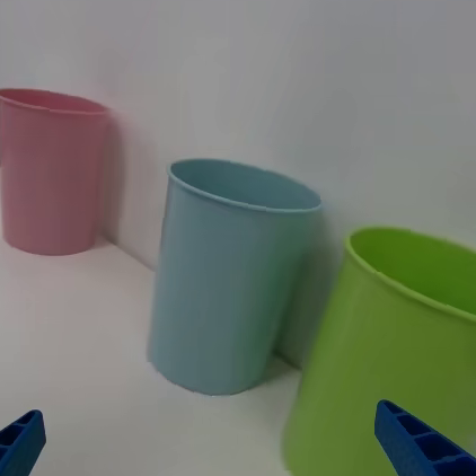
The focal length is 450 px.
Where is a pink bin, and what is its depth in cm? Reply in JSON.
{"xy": [51, 160], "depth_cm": 62.6}
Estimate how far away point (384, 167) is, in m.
0.433
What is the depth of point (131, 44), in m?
0.629
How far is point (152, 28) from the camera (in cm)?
59.4
